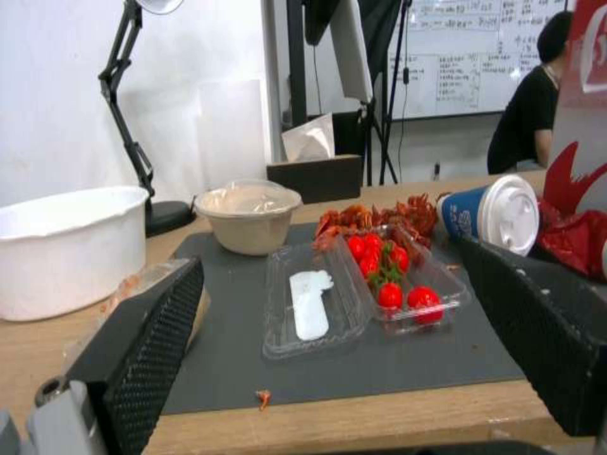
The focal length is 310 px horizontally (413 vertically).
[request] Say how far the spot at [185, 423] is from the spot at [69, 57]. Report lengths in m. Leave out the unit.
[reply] 0.840
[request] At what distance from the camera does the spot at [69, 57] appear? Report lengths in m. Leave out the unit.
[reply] 0.764
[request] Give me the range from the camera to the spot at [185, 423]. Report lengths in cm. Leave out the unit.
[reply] 24.5
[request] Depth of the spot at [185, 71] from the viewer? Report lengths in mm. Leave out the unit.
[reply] 785
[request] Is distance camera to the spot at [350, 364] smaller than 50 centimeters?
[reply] Yep
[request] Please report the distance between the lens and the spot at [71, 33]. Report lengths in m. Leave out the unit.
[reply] 0.752
